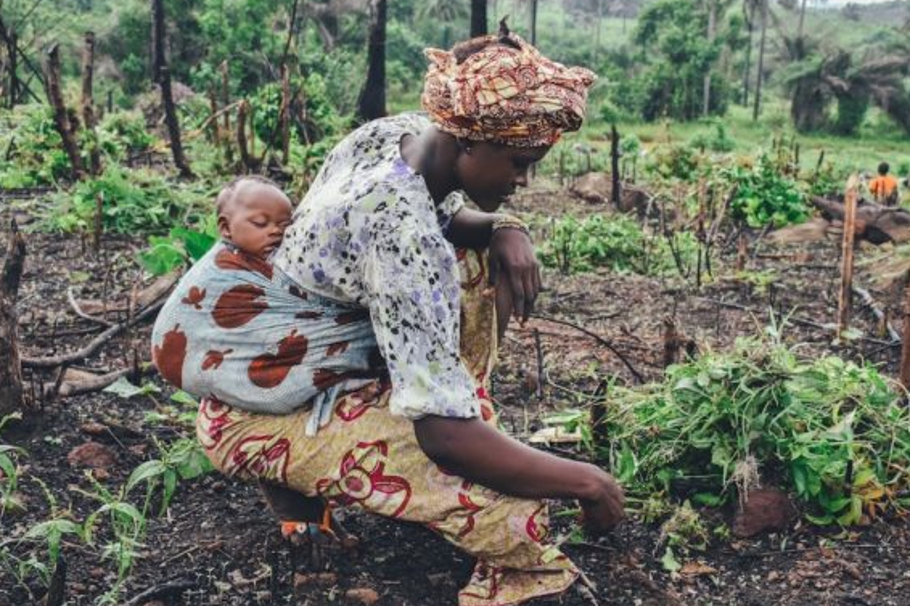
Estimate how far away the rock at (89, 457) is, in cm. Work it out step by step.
Opposite edges: (68, 453), (117, 456)
Physical size ≈ 13.5 cm
Size in the image = √((117 - 68)² + (456 - 453)²) = 49 px
Focal length ≈ 930 px
Depth = focal length · physical size / size in the image = 930 · 13.5 / 49 = 256.2 cm
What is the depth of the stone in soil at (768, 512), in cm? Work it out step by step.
Opposite edges: (735, 513), (796, 513)
Physical size ≈ 15.4 cm
Size in the image = 796 - 735 = 61 px
Depth = focal length · physical size / size in the image = 930 · 15.4 / 61 = 234.8 cm
